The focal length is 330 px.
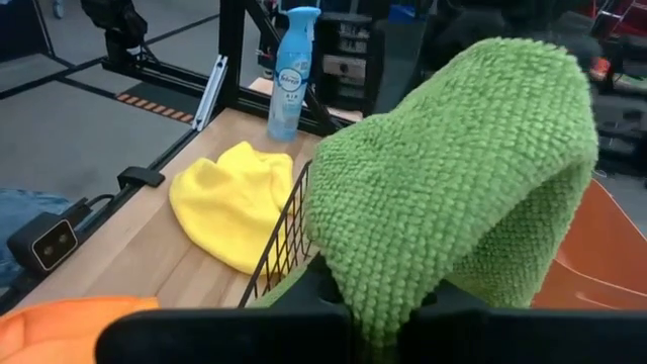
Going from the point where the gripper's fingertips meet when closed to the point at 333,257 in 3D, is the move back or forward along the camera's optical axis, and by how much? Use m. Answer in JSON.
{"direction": "back", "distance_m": 0.038}

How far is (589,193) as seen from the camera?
53.9 cm

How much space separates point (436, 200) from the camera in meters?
0.069

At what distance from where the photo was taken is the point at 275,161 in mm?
546

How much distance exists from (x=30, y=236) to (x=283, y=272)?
0.258m

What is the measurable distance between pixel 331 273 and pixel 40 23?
10.120 feet

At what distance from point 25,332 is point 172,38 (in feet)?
10.098

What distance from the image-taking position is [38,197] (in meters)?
0.641

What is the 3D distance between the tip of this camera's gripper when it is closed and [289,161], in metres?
0.465

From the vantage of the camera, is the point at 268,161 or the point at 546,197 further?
the point at 268,161

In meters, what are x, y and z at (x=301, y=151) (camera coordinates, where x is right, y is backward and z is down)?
(-0.044, -0.623, -0.061)

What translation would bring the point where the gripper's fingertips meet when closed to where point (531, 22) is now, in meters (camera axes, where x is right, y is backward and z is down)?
(0.085, -0.042, -0.093)

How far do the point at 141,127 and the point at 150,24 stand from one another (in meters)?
1.628

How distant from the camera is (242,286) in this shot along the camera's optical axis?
0.385 metres

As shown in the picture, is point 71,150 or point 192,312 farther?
point 71,150

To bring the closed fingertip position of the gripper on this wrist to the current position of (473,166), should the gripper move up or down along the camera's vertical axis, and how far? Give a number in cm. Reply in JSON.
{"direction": "up", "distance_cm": 2.2}

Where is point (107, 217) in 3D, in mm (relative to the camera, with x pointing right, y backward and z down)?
(-276, -413, 43)

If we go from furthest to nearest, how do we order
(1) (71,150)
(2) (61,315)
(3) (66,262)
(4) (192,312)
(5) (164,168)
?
1. (1) (71,150)
2. (5) (164,168)
3. (3) (66,262)
4. (2) (61,315)
5. (4) (192,312)

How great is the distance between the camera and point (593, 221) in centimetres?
51.6

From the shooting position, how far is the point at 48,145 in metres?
1.574

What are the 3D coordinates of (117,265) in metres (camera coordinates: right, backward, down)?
(-0.235, -0.369, 0.093)

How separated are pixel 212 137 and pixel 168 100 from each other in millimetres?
1753

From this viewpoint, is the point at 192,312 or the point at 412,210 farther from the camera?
the point at 412,210

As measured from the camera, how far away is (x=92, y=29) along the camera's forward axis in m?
2.624

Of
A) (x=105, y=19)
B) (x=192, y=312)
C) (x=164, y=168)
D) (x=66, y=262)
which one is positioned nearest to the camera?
(x=192, y=312)

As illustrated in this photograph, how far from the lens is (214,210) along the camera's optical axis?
0.425 metres

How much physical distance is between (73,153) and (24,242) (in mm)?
1574
